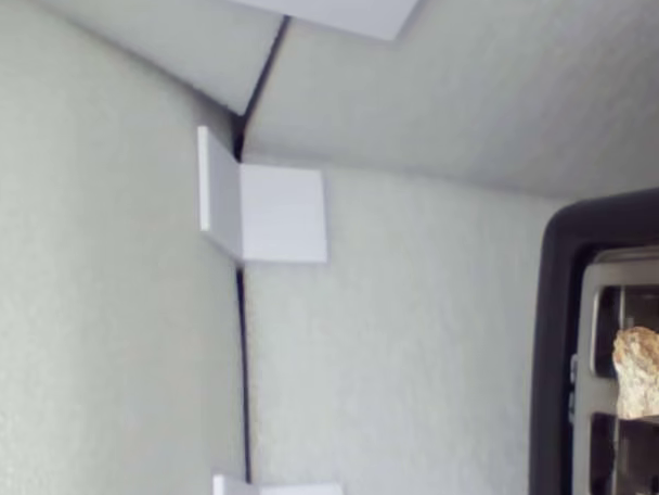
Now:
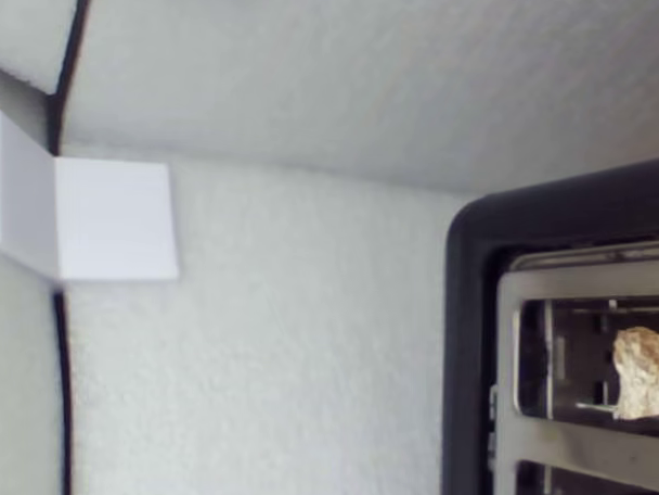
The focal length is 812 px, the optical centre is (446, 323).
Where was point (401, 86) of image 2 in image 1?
[510, 110]
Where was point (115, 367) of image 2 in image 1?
[280, 328]
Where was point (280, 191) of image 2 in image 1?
[405, 194]
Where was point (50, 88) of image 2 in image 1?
[241, 111]
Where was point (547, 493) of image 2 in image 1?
[616, 441]
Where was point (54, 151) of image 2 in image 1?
[239, 159]
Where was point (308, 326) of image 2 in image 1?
[425, 304]
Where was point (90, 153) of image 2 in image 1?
[264, 161]
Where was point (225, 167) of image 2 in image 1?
[364, 173]
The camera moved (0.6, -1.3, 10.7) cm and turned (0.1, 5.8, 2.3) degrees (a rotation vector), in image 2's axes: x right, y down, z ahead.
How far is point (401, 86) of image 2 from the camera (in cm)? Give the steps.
Same point in image 1: (510, 110)
Lens distortion: small
Without the rotation = (510, 110) rotated by (-0.1, -5.8, -2.3) degrees = (419, 111)
Parallax in y = 111 − 86 = 25 px
Pixels from centre = 111 − 323 = -212 px
Depth = (focal length × move down − pixels from centre × move ahead) / parallax = (812 × (-1.3) − (-212) × 10.7) / 25 = (-1055.6 − (-2268.4)) / 25 = 1212.8 / 25 = 48.5 cm
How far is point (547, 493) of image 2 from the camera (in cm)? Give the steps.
Same point in image 1: (616, 441)
Lens distortion: small
Without the rotation = (616, 441) rotated by (-0.1, -5.8, -2.3) degrees = (536, 435)
Parallax in y = 435 − 493 = -58 px
Pixels from centre = 435 − 323 = 112 px
Depth = (focal length × move down − pixels from centre × move ahead) / parallax = (812 × (-1.3) − 112 × 10.7) / (-58) = (-1055.6 − 1198.4) / (-58) = -2254 / (-58) = 38.9 cm
